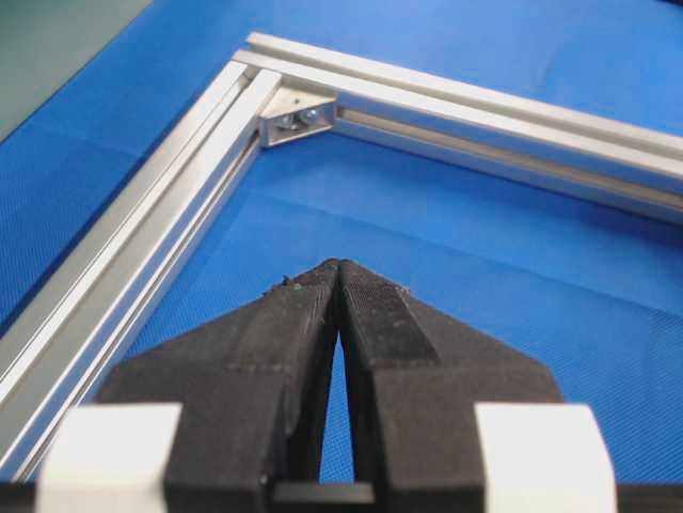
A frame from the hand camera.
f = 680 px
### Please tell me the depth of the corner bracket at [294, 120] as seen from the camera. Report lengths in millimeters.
about 335 mm

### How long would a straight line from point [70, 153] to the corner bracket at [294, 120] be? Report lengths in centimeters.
about 11.1 cm

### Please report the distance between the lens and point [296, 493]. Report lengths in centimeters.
about 7.0 cm

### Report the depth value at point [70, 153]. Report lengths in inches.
about 13.1 in

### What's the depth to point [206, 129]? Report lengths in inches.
about 12.4 in

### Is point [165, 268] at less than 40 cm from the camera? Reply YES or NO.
YES

